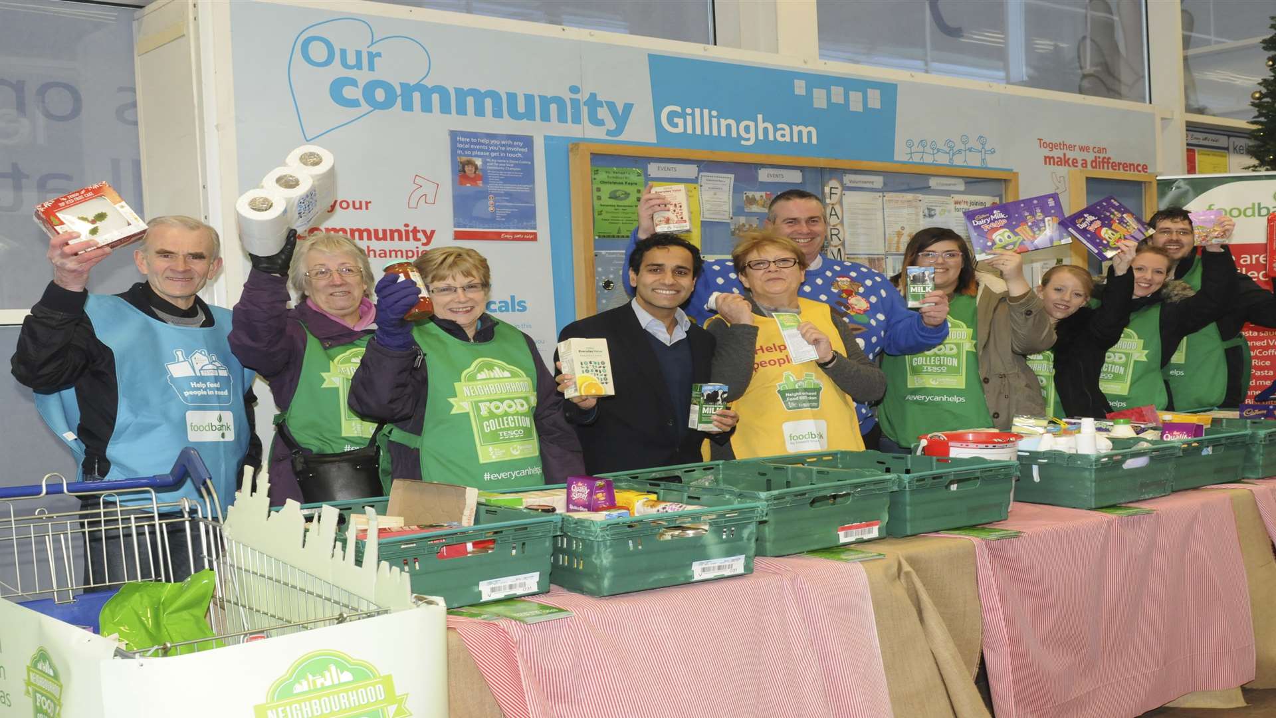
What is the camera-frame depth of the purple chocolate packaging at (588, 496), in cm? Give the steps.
Opposite edges: (566, 493), (614, 493)
Real size parallel to the image plane ≈ 10.7 cm
Size in pixels = 614 - 566 = 48 px
Focal length ≈ 1060 px
Depth = focal length × real size / size in pixels = 1060 × 10.7 / 48 = 236.3 cm
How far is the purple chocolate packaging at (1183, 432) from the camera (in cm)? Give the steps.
Opposite edges: (1161, 431), (1204, 431)
Real size parallel to the image plane ≈ 13.5 cm
Size in pixels = 1204 - 1161 = 43 px
Depth = focal length × real size / size in pixels = 1060 × 13.5 / 43 = 332.8 cm
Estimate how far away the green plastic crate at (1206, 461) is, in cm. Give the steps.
Opposite edges: (1174, 459), (1245, 458)
Real size parallel to the image plane ≈ 21.6 cm
Size in pixels = √((1245 - 1174)² + (459 - 458)²) = 71 px
Depth = focal length × real size / size in pixels = 1060 × 21.6 / 71 = 322.5 cm
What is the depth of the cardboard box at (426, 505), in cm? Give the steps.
Opposite edges: (387, 502), (476, 509)
Real size parallel to the image plane ≈ 18.9 cm
Size in pixels = √((476 - 387)² + (509 - 502)²) = 89 px
Depth = focal length × real size / size in pixels = 1060 × 18.9 / 89 = 225.1 cm
